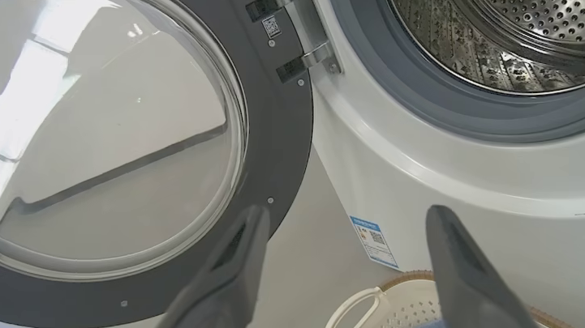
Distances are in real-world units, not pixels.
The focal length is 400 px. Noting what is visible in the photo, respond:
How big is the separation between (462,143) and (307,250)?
0.463m

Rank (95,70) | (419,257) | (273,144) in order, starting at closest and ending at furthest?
1. (95,70)
2. (273,144)
3. (419,257)

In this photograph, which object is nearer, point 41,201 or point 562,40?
point 41,201

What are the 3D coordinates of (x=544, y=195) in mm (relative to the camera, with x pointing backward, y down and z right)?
(-352, 31, 236)

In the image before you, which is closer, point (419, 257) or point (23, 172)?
point (23, 172)

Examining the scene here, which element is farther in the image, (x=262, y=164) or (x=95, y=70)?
(x=262, y=164)

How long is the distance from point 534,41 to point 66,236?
24.93 inches

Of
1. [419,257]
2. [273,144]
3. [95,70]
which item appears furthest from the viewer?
[419,257]

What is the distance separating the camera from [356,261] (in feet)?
2.289

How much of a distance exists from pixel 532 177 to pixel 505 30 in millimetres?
298

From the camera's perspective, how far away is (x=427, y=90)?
39.9 cm

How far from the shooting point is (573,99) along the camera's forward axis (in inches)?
11.49

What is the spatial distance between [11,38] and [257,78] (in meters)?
0.210

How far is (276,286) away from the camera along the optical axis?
0.743 m

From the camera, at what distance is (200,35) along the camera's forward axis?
1.234ft

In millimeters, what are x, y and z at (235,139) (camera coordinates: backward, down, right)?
(-426, -25, -59)

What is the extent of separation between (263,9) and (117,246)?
0.925 feet

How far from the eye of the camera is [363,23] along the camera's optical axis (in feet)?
1.288

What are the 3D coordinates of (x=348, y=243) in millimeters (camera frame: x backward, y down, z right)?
(-749, 151, 106)

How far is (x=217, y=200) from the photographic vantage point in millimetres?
439

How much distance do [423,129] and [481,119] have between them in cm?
7.0

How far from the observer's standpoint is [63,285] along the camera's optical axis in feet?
1.335

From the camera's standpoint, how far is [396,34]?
0.418m
